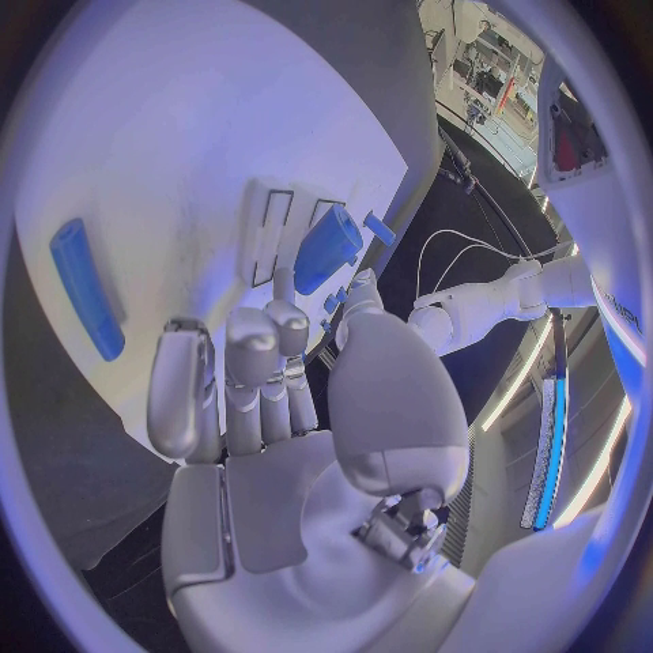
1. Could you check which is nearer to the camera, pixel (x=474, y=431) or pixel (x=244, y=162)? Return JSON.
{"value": "pixel (x=244, y=162)"}
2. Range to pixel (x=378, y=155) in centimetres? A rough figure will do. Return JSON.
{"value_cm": 16}
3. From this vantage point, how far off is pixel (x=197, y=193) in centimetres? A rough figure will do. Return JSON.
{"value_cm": 6}
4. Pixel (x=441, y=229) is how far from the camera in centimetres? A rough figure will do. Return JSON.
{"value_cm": 58}
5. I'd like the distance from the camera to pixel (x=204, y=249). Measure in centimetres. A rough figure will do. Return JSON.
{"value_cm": 8}
